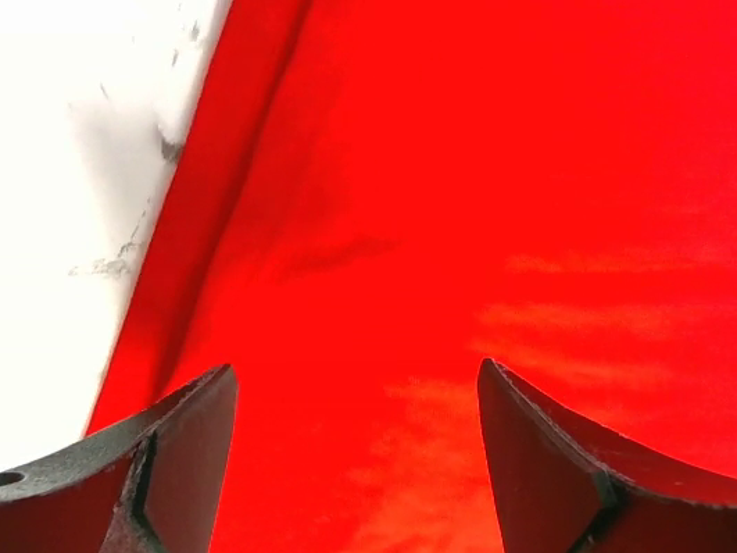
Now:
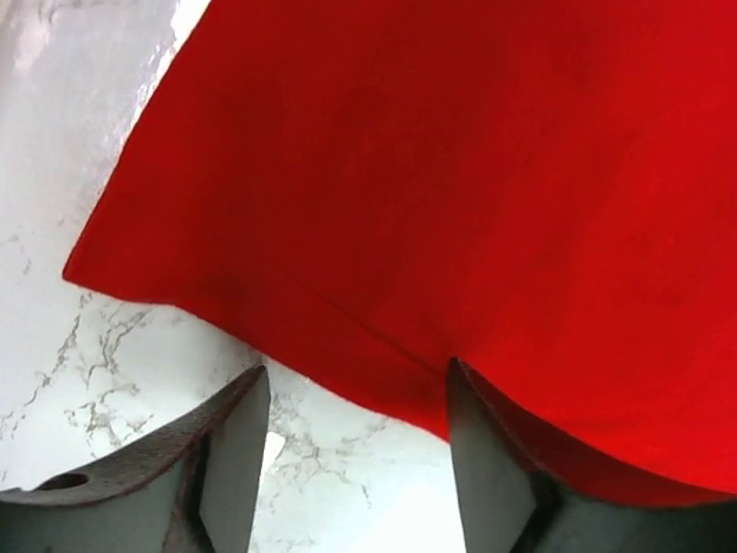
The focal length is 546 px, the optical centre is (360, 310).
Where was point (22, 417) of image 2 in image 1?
out of view
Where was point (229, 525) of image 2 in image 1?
on the gripper
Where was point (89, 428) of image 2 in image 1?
out of view
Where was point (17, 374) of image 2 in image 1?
out of view
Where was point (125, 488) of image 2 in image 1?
on the gripper
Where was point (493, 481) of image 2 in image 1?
on the gripper
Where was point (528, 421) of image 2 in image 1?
on the gripper
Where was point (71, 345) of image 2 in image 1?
out of view
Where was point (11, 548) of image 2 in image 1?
on the gripper
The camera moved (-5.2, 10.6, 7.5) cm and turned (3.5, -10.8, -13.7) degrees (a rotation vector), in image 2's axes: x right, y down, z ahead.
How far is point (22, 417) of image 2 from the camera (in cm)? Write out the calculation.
In image 1: out of view, so can't triangulate
Estimated depth ≈ 15.0 cm
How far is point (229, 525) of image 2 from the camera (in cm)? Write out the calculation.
In image 1: it moves with the camera, so can't triangulate
Estimated depth ≈ 10.3 cm
